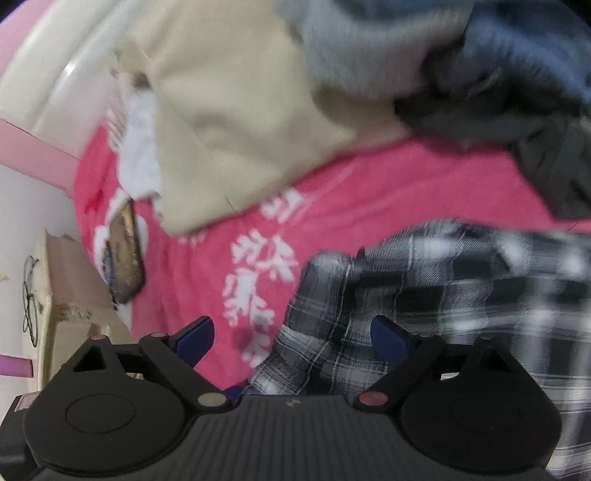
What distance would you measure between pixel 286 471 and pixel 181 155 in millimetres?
276

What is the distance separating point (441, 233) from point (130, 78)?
516 mm

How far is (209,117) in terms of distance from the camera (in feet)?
0.70

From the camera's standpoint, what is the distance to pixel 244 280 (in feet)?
0.79

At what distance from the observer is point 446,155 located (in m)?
0.18

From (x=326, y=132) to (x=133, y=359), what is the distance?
0.20 meters

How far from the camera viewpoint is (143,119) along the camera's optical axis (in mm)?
340

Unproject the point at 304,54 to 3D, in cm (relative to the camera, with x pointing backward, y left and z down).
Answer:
(-15.5, -0.8, -13.9)

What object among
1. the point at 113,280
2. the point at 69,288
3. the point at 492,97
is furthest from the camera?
the point at 69,288

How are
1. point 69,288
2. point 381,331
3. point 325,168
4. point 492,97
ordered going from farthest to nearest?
1. point 69,288
2. point 325,168
3. point 492,97
4. point 381,331

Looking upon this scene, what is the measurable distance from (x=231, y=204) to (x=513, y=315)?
0.24m

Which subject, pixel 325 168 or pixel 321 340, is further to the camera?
pixel 325 168

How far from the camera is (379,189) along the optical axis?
0.20 meters

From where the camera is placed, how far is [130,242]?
345 mm

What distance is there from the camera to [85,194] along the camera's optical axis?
48.7 cm

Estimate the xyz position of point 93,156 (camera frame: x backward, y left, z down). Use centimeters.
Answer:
(-50.7, 49.2, -23.6)

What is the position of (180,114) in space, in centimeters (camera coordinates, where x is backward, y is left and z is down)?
(-22.1, 10.8, -13.2)

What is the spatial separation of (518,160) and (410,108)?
0.10 m

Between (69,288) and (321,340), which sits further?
(69,288)

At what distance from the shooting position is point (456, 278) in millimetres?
137

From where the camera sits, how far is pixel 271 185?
22.8 cm

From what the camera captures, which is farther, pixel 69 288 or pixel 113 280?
pixel 69 288

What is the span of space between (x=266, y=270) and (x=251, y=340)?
0.06m
